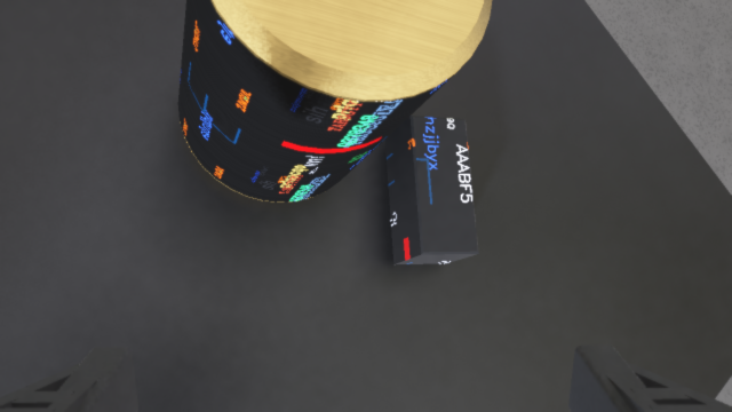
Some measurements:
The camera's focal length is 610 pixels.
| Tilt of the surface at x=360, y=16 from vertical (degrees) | 90° |
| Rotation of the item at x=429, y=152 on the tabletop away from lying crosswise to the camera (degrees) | 86° |
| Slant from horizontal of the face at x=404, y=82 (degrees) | 45° |
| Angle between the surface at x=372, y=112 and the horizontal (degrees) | 90° |
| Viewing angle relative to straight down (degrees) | 23° |
